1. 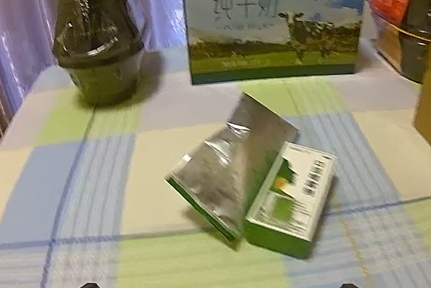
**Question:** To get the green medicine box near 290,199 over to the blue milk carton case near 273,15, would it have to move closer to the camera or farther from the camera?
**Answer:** Farther.

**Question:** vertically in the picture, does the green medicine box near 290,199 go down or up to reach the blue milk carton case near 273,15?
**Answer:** Up.

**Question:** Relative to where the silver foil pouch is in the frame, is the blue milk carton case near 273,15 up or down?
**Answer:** Up.

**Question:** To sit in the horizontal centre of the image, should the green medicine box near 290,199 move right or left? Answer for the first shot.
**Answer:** Left.

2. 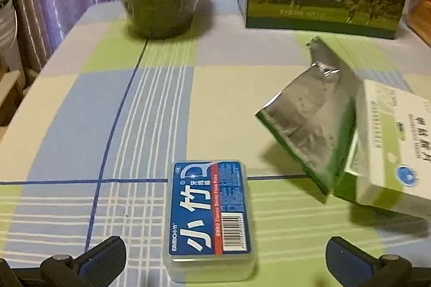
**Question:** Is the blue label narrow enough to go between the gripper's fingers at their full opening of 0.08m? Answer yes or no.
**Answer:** Yes.

